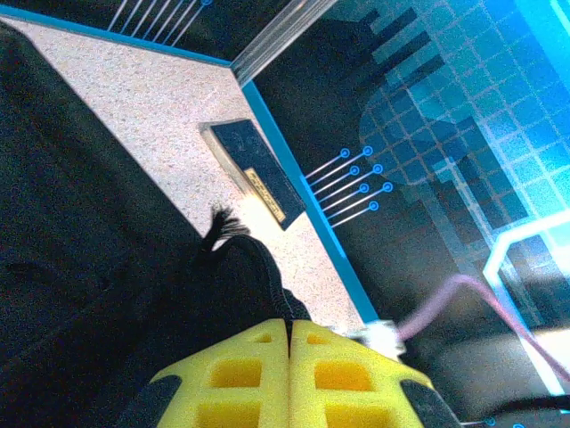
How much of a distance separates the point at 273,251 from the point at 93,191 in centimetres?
28.7

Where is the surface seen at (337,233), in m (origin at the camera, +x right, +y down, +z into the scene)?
(0.102, 0.039, 0.683)

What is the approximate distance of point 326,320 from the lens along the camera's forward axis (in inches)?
20.79

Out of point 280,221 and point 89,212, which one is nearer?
point 89,212

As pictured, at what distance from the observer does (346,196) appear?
25.86 inches

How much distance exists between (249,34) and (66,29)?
1.054 ft

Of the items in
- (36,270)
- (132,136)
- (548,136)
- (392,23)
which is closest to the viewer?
(36,270)

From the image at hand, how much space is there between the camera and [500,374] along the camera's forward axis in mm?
580

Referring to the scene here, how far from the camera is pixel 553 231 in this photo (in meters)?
0.50

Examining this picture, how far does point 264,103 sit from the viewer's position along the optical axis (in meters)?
0.71

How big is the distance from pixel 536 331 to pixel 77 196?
0.65 meters

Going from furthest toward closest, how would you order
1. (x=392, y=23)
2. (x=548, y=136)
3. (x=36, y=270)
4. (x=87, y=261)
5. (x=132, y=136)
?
(x=392, y=23) → (x=548, y=136) → (x=132, y=136) → (x=87, y=261) → (x=36, y=270)

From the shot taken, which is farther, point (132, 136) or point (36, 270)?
point (132, 136)

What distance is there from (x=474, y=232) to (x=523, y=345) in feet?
0.65

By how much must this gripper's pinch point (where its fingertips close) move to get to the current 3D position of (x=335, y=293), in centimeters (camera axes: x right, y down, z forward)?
(8.3, 9.9, 48.5)

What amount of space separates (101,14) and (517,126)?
1.939 feet

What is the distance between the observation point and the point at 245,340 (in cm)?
7.8

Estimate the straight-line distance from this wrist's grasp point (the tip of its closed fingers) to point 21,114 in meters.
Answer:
0.27

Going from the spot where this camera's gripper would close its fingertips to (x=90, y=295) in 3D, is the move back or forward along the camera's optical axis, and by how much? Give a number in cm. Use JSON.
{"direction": "forward", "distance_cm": 13.5}

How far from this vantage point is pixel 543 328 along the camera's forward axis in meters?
0.53

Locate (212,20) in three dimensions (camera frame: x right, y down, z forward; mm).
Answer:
(-116, -308, 552)

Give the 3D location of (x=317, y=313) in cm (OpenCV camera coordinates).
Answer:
(4.9, 14.9, 51.9)

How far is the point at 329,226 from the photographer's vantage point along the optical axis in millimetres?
685

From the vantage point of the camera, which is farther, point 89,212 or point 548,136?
point 548,136

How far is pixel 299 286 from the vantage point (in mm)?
517

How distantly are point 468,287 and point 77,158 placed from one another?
1.934 ft

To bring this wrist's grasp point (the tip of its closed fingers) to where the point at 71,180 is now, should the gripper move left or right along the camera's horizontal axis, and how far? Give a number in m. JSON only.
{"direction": "left", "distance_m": 0.159}
